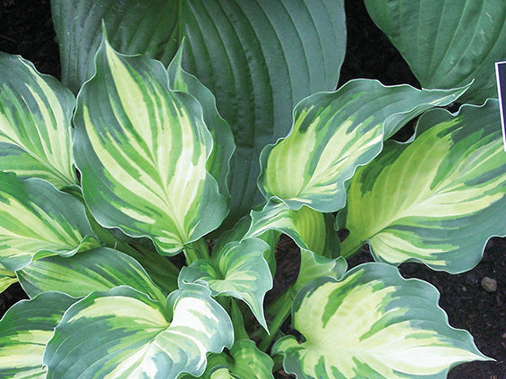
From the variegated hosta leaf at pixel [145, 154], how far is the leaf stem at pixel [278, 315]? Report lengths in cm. 16.7 centimeters
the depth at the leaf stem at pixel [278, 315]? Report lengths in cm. 75.4 centimeters
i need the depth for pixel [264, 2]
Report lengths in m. 0.762 meters
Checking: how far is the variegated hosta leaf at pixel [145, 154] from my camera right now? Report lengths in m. 0.691 meters
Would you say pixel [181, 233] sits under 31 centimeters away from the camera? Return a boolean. False
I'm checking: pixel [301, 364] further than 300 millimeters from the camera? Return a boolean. True
